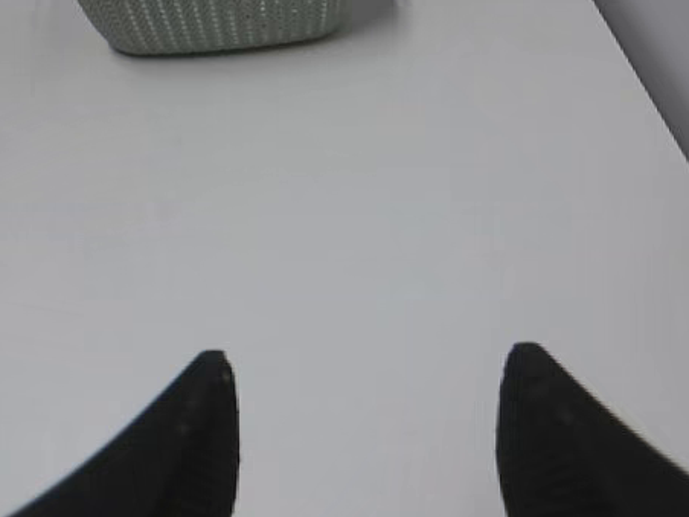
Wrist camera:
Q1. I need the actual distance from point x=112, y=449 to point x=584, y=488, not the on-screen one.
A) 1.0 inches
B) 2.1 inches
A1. B

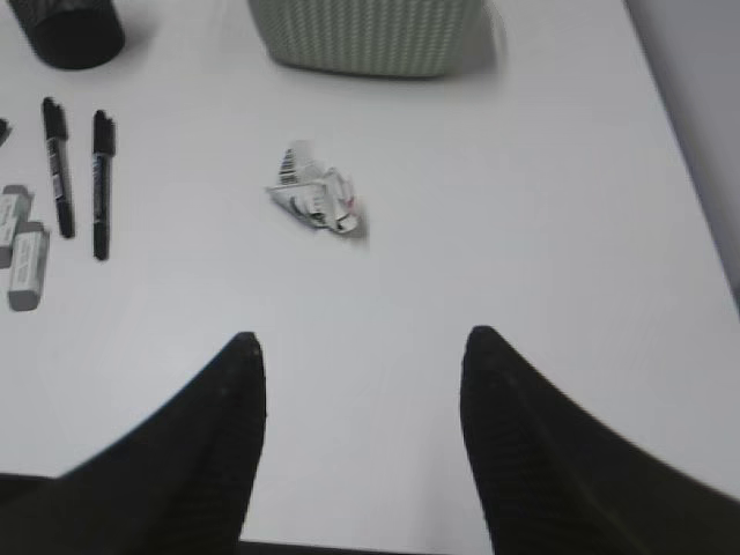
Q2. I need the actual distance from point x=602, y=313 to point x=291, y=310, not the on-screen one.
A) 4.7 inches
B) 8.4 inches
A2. B

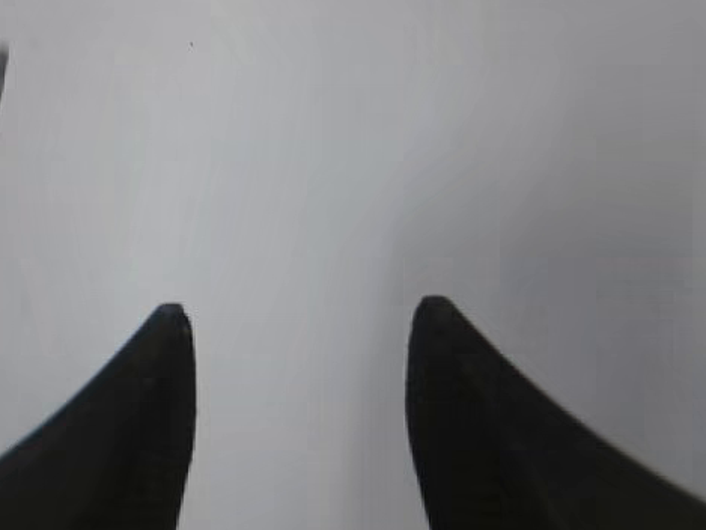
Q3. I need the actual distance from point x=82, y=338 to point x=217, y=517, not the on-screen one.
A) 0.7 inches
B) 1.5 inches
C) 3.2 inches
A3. C

